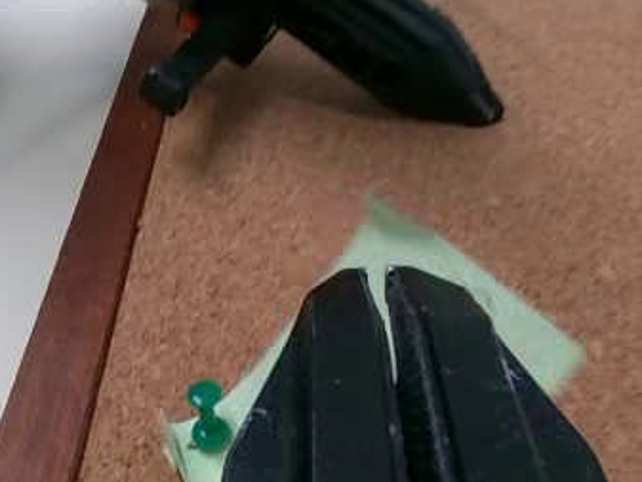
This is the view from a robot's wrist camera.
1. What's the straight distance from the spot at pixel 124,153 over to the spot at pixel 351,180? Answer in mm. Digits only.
66
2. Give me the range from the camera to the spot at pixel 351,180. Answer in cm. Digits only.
20.6
